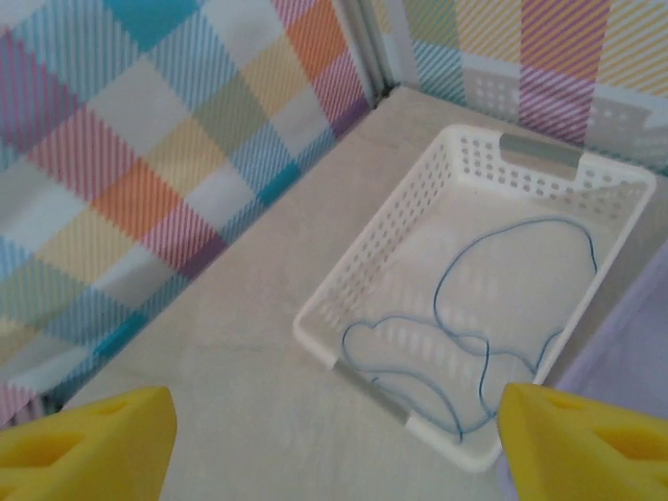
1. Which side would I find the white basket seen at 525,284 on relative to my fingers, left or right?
right
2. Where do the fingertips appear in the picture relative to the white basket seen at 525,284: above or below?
below
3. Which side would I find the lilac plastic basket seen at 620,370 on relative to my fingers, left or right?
right
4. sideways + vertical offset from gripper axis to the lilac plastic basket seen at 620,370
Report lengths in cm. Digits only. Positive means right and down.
(25.0, 17.4)
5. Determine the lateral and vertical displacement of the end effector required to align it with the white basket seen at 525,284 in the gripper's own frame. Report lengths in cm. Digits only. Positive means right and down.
(19.8, 14.2)
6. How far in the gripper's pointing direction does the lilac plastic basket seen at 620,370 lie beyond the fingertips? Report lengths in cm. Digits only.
20.4
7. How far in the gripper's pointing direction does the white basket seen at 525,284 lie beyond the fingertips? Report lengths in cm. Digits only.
29.4
